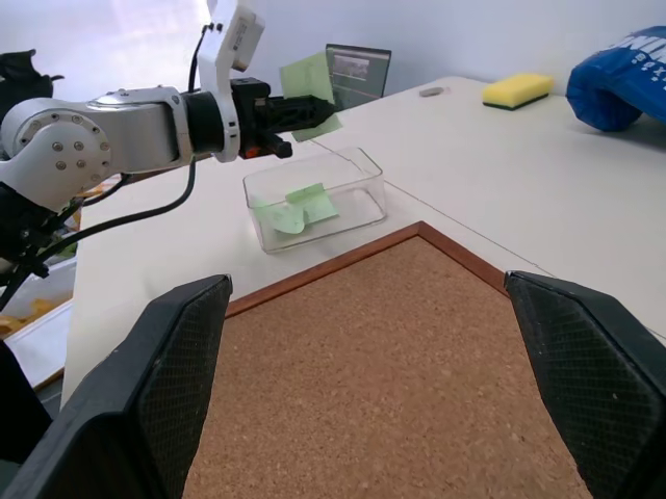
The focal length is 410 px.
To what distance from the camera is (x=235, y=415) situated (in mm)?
263

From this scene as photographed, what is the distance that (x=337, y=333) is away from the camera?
309 mm

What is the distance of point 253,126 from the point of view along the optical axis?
352mm

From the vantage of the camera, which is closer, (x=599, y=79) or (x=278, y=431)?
(x=278, y=431)

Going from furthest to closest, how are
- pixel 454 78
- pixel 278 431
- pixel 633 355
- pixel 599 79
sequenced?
1. pixel 454 78
2. pixel 599 79
3. pixel 278 431
4. pixel 633 355

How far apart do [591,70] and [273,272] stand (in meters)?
0.48

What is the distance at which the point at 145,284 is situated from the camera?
44.4 centimetres

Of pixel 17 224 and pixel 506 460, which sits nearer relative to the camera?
pixel 506 460

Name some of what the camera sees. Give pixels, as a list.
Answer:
- clear box [366,165]

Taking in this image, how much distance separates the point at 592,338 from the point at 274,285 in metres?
0.32

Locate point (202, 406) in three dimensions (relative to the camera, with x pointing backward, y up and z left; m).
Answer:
(-0.077, -0.030, 0.024)

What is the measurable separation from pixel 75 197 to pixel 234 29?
6.82 inches

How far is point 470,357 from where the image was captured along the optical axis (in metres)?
0.27

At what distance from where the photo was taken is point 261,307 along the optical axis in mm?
349

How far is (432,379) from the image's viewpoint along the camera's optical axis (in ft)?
0.85

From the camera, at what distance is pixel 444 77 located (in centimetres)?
95.5

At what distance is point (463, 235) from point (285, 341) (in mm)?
213

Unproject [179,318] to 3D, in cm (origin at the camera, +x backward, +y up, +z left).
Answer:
(-7.1, -1.2, 2.6)
